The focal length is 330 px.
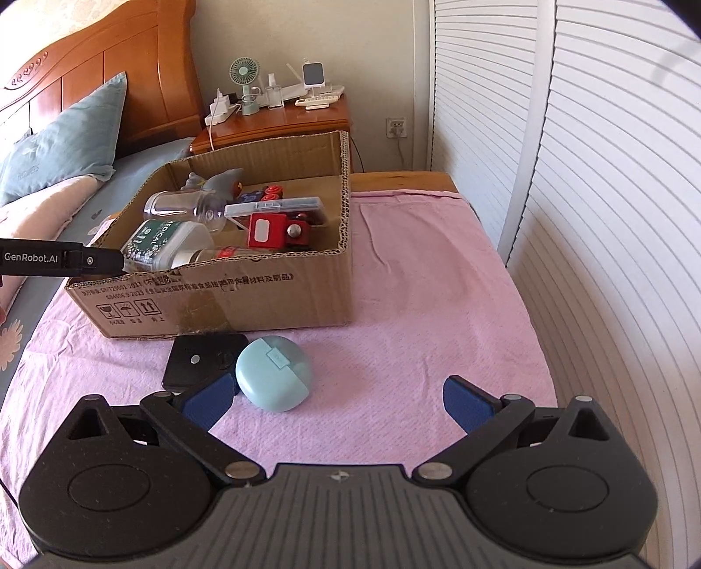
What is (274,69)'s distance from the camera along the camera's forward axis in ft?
3.16

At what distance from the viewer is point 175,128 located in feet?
2.97

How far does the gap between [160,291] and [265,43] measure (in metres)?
1.15

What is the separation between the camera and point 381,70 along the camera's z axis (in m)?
1.00

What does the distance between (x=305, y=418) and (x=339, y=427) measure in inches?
0.96

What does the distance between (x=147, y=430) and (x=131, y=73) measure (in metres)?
1.27

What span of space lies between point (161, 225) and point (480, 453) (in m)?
0.32

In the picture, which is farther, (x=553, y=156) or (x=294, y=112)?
(x=294, y=112)

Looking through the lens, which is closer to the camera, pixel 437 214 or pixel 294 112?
pixel 437 214

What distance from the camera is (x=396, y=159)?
50.85 inches

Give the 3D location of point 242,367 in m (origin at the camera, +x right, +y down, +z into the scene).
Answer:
(-0.069, 0.046, 0.219)

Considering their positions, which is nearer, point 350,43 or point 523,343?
point 523,343

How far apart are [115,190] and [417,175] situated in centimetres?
81.7

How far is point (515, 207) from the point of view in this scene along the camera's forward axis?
21.36 inches

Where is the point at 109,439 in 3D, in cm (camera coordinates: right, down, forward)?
(-5.4, 3.2, 5.6)

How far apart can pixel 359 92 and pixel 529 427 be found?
129.5 cm

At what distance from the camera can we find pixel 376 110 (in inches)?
44.38

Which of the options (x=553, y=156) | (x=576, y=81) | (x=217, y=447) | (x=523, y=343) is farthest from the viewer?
(x=553, y=156)

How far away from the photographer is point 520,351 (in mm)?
219

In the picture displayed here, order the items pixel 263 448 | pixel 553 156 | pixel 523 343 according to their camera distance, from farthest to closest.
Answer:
1. pixel 553 156
2. pixel 523 343
3. pixel 263 448

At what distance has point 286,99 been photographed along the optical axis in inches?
37.46

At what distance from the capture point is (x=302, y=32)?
86.5 cm

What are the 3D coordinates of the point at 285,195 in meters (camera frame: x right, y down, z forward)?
(-0.068, -0.129, 0.381)
